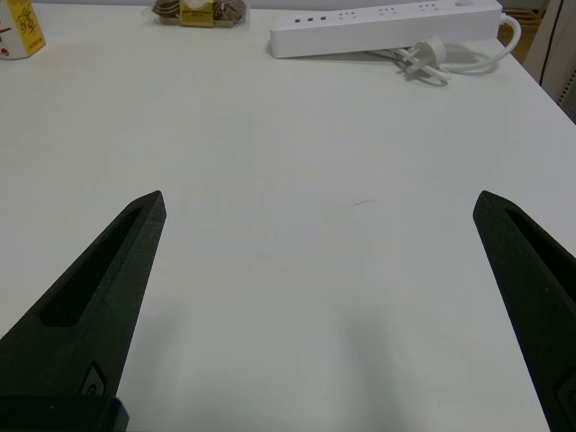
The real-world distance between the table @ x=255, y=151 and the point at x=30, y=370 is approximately 0.25 m.
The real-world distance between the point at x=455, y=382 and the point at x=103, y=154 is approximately 0.27 m.
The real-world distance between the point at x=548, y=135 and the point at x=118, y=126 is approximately 0.35 m.
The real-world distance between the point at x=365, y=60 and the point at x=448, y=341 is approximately 0.33 m.
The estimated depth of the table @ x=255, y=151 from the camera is 0.31 m.
